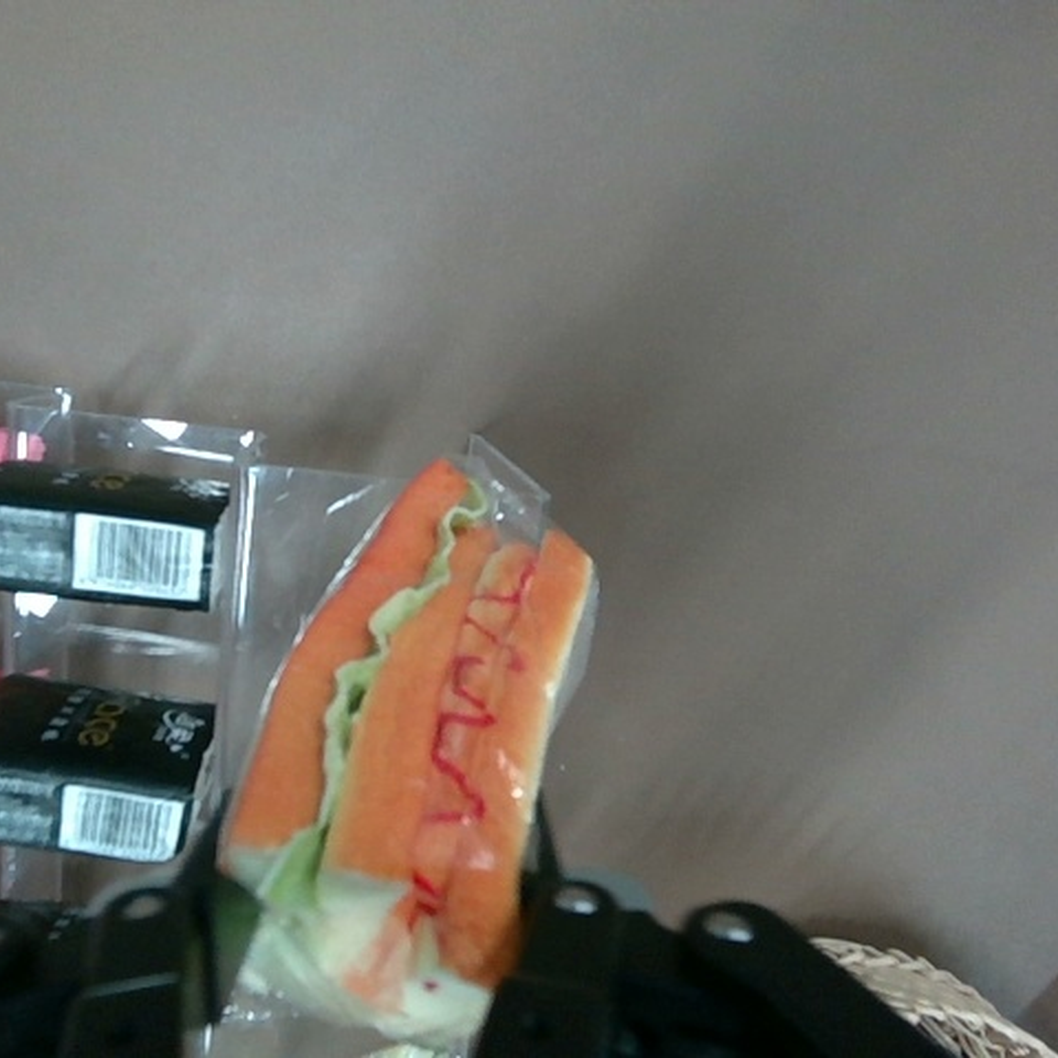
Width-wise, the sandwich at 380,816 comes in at 4.9 cm.
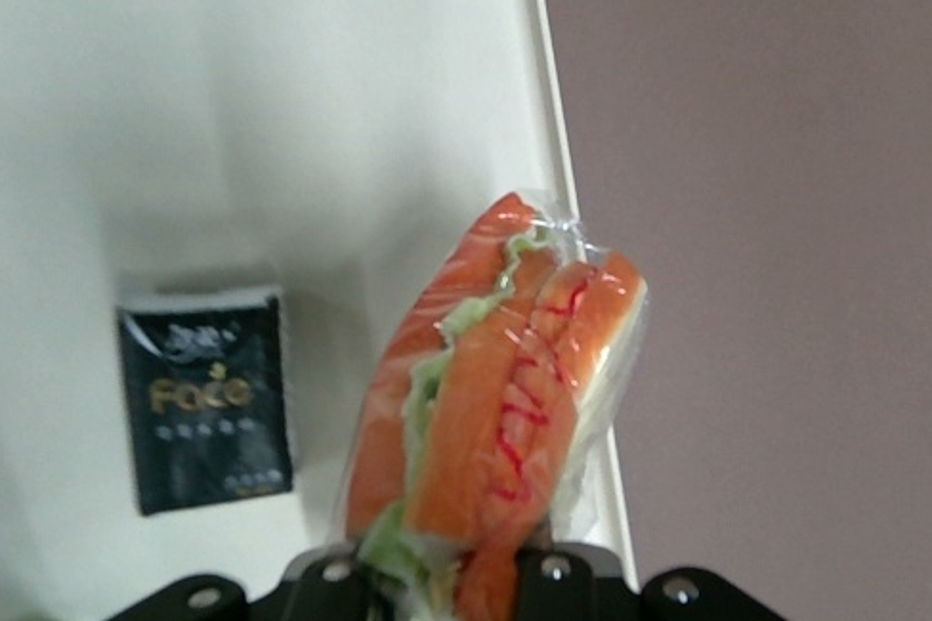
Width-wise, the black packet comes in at 5.1 cm.
